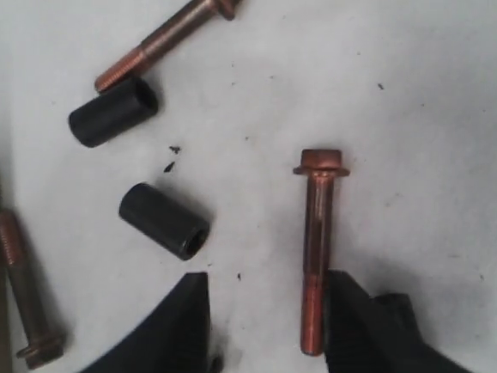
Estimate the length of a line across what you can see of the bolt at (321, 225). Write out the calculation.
True span ≈ 7.6 cm
Opposite edges: (321, 149), (321, 354)
Span in pixels = 354 - 149 = 205 px
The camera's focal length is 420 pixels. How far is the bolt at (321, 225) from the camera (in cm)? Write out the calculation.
Distance from the camera = focal length * true span / span in pixels = 420 * 7.6 / 205 = 15.6 cm
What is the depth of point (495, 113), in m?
0.146
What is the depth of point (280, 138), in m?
0.170
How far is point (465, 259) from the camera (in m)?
0.148
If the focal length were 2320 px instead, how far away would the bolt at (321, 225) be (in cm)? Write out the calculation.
Distance from the camera = focal length * true span / span in pixels = 2320 * 7.6 / 205 = 86.0 cm
